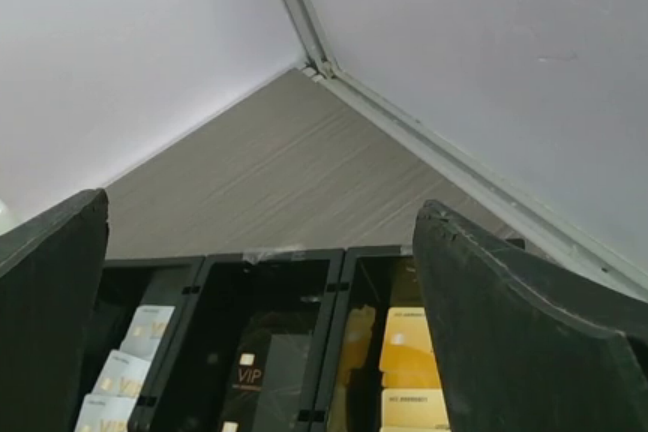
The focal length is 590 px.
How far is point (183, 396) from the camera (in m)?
0.405
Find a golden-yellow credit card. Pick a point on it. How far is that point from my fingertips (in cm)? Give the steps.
Where the fingertips would meet: pixel (256, 210), depth: about 14.9 cm
Golden-yellow credit card: pixel (407, 408), depth: about 37.3 cm
Forward = object depth - fingertip depth = 37.3 - 14.9 = 22.4 cm
Right of the fingertips: about 9.2 cm
Down from the fingertips: about 15.4 cm
Distance = sqrt(forward^2 + right^2 + down^2) = sqrt(22.4^2 + 9.2^2 + 15.4^2) = 28.7 cm
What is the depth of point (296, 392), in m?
0.421
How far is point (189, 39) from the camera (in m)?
0.768
